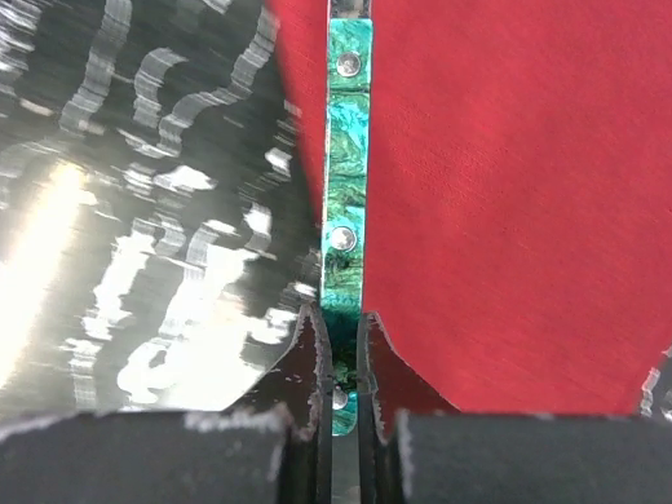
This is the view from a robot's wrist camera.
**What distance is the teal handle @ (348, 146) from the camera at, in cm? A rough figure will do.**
13cm

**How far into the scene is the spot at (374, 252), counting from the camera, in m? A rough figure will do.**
0.27m

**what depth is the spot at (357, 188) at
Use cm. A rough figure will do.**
13cm

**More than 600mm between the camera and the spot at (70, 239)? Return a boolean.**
False

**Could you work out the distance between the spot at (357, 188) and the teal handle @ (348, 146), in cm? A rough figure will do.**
1cm

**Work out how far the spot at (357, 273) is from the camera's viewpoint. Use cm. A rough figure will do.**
13cm

